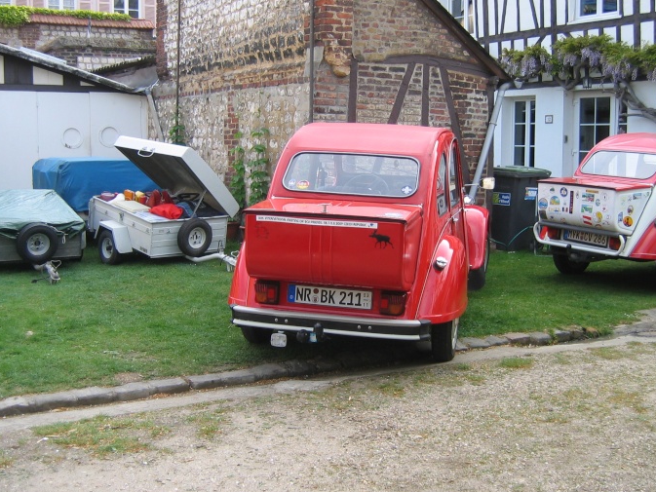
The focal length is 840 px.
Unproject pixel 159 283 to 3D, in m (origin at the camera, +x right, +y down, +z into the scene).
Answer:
(-1.96, 0.44, 9.80)

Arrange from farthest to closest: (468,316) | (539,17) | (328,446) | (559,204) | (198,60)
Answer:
(539,17) > (198,60) > (559,204) > (468,316) > (328,446)

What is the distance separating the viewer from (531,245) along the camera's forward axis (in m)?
13.2

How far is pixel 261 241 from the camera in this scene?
6206 millimetres

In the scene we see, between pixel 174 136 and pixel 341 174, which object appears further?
pixel 174 136

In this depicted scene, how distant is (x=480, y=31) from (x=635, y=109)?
451 cm

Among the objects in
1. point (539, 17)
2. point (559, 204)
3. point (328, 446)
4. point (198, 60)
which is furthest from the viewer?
point (539, 17)

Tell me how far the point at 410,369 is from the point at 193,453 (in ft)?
7.89

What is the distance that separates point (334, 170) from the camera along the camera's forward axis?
7.34 metres

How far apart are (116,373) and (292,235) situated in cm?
172

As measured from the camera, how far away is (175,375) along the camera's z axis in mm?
6442

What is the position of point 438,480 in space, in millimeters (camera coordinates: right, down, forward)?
(597, 1273, 4543)

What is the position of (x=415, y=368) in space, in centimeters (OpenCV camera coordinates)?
(72, 101, 685)

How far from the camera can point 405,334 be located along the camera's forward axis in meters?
6.26

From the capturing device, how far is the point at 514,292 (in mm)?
9812

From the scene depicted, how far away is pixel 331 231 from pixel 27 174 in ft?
35.3

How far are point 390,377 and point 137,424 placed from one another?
2080 mm

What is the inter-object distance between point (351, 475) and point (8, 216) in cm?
717

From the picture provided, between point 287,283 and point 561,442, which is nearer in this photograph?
point 561,442

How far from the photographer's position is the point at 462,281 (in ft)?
23.0

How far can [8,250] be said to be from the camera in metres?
10.4

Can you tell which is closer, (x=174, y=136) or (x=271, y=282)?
(x=271, y=282)

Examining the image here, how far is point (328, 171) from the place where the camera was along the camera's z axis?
7.35 m
